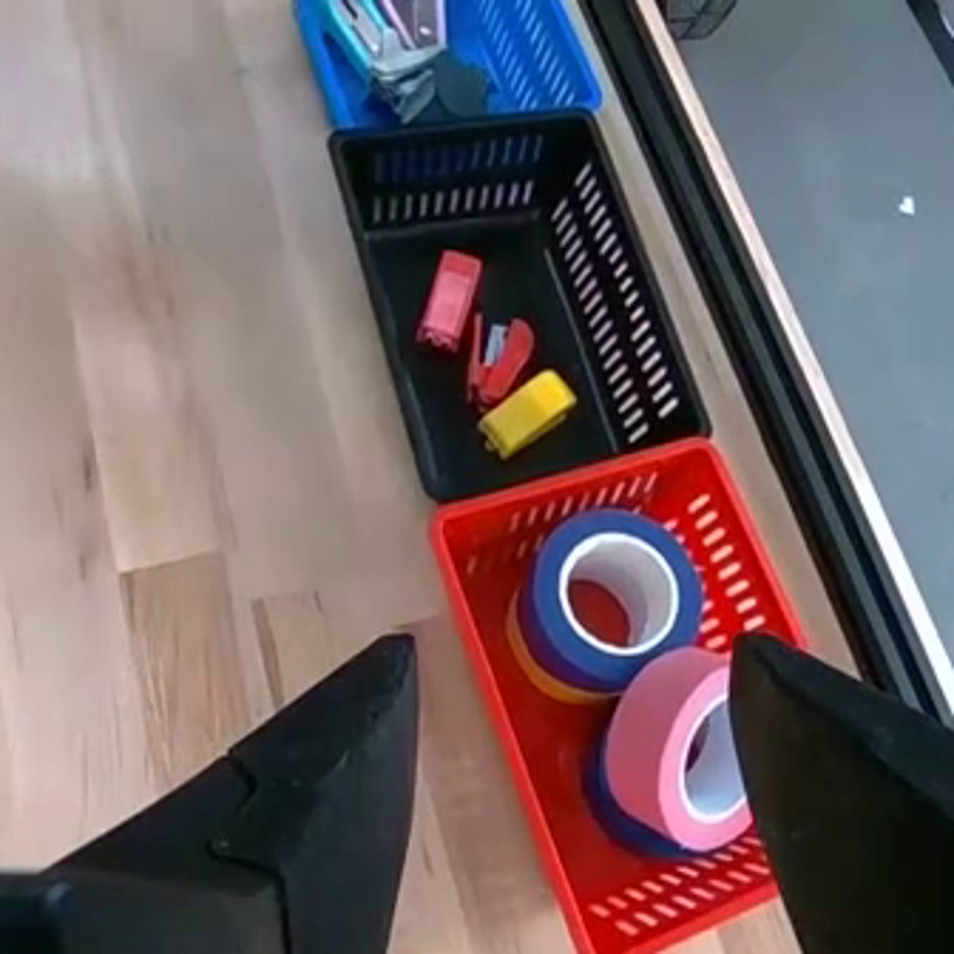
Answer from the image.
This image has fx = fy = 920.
[request] If the red basket at [643, 904] had to be moved to sit on the centre marker, should it go right or left?
[reply] Left
[request] If the photo is rotated 90 degrees clockwise, which ends up farther right: the blue tape roll at [611, 549] or the pink roll at [674, 790]?
[reply] The blue tape roll
